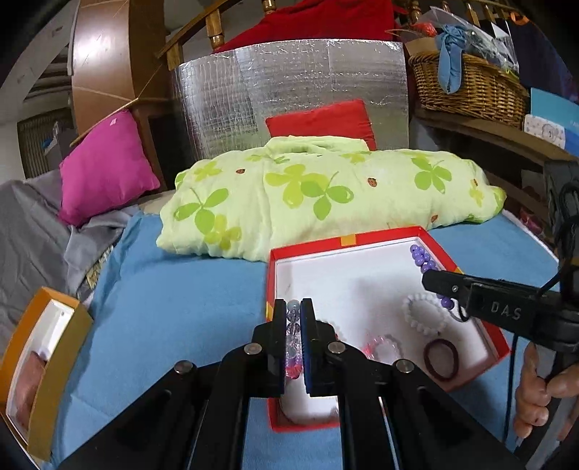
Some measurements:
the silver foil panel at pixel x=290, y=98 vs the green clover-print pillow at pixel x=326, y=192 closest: The green clover-print pillow
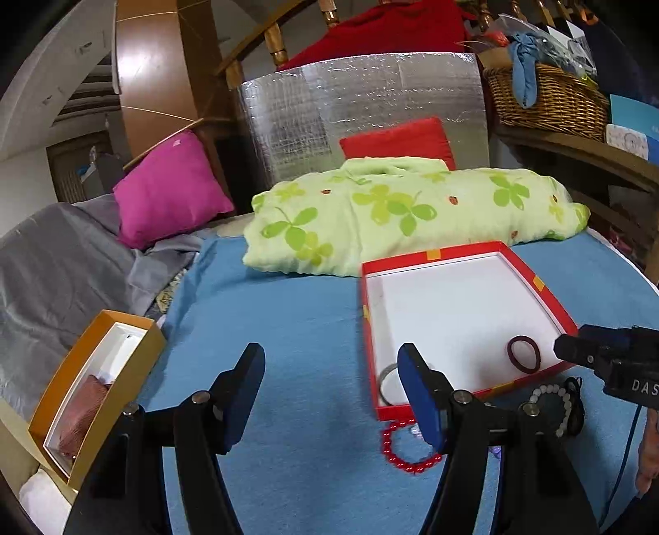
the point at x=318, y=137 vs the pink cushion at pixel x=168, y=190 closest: The pink cushion at pixel x=168, y=190
